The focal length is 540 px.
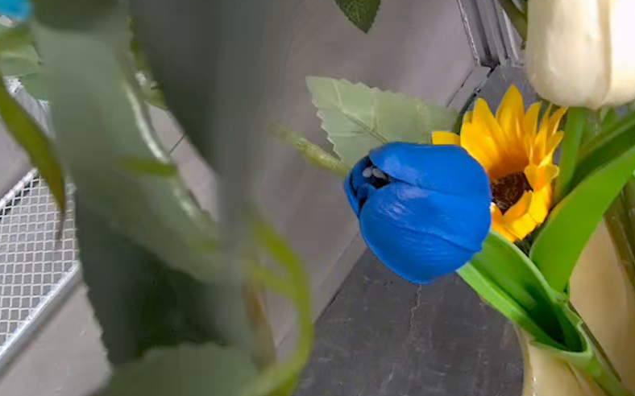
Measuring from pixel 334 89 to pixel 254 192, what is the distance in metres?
0.160

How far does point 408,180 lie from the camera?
142mm

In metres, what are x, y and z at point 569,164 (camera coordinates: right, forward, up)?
(0.082, 0.183, 0.011)

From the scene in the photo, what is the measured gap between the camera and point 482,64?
0.660m

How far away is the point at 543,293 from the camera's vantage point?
0.193 m

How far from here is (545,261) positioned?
201mm

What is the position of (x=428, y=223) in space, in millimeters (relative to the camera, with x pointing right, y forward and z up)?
(29, 144, -6)

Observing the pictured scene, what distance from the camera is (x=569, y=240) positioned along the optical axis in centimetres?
19.8

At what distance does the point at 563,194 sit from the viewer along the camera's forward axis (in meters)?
0.189

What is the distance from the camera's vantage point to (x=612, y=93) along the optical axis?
14.0 centimetres

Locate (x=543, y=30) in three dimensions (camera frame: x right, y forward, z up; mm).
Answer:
(58, 142, 41)

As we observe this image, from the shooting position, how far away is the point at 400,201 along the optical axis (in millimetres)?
142

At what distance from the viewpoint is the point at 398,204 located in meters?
0.142
